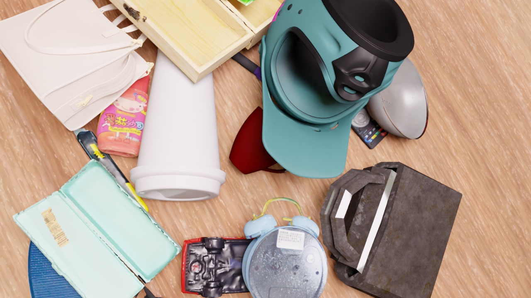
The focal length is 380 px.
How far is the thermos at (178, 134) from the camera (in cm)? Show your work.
Opposite edges: (210, 73), (181, 200)
True size across the line of sight ~ 19.2 cm
Size in the image = sqrt((210 - 181)**2 + (200 - 73)**2) = 130 px
Distance from the camera = focal length * true size / size in the image = 380 * 19.2 / 130 = 56.1 cm
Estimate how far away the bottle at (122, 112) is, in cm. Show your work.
Opposite edges: (148, 74), (132, 157)
True size across the line of sight ~ 12.7 cm
Size in the image = sqrt((148 - 132)**2 + (157 - 74)**2) = 85 px
Distance from the camera = focal length * true size / size in the image = 380 * 12.7 / 85 = 56.8 cm
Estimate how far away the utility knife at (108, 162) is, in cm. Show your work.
Opposite edges: (85, 129), (146, 211)
True size across the line of sight ~ 15.4 cm
Size in the image = sqrt((146 - 85)**2 + (211 - 129)**2) = 102 px
Distance from the camera = focal length * true size / size in the image = 380 * 15.4 / 102 = 57.4 cm
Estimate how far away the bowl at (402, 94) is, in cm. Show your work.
Opposite edges: (417, 69), (373, 119)
True size across the line of sight ~ 11.0 cm
Size in the image = sqrt((417 - 373)**2 + (119 - 69)**2) = 67 px
Distance from the camera = focal length * true size / size in the image = 380 * 11.0 / 67 = 62.4 cm
